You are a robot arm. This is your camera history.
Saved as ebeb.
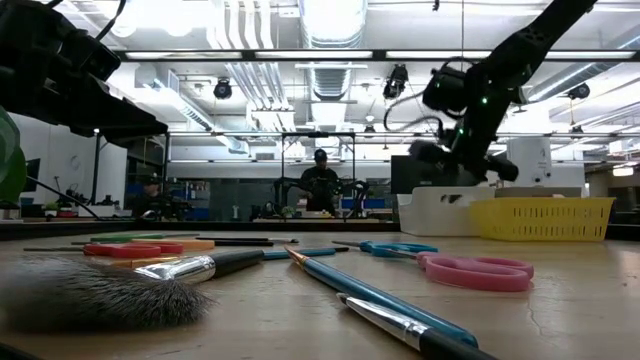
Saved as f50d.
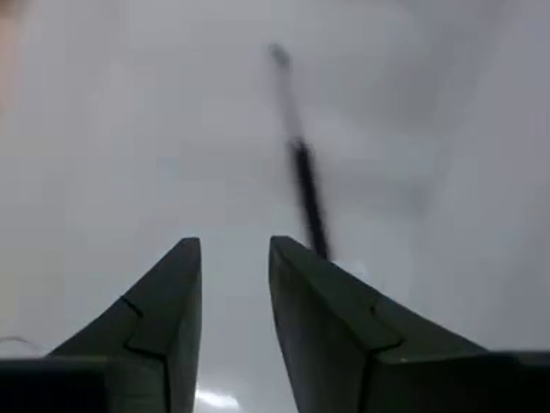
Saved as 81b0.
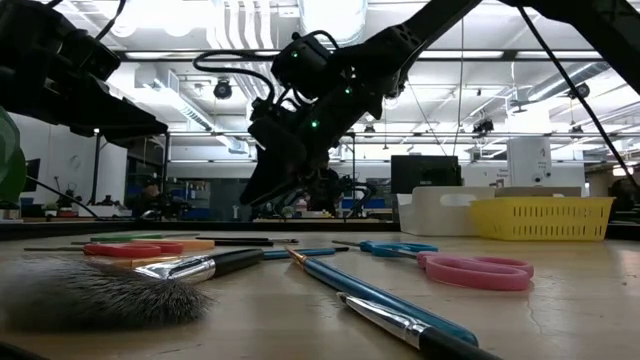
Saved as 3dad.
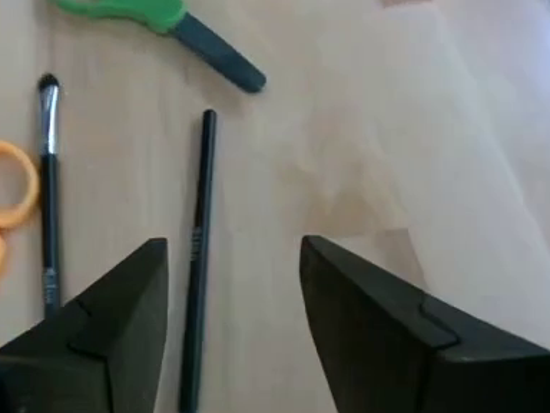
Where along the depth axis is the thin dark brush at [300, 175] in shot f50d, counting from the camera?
174 millimeters
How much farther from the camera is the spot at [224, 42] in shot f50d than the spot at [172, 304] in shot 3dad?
28 millimeters
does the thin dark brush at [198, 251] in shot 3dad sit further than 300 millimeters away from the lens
nope
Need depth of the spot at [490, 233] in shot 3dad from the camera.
178 millimeters
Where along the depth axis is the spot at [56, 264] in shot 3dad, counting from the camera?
152 millimeters
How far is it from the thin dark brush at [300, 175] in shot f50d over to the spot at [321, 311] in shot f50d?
102 millimeters
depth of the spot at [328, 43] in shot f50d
182 millimeters
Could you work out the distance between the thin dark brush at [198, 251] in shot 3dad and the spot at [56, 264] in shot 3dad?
49 millimeters
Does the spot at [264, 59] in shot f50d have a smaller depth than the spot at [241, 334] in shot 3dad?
nope
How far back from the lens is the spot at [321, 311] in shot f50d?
76 millimeters
